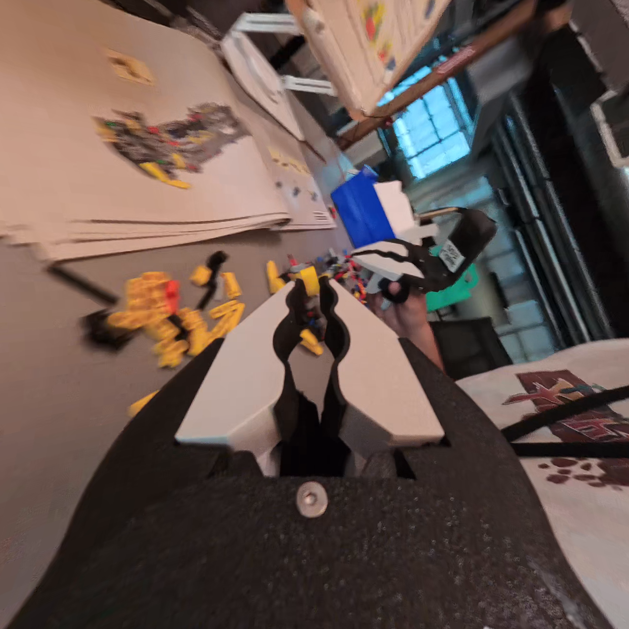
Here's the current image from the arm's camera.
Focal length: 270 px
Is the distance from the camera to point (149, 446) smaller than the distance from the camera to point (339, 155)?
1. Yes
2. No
1
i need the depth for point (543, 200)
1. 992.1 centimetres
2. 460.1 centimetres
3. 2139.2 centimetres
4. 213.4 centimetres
2
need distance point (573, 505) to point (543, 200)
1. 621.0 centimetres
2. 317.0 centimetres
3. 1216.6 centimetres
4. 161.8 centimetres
1
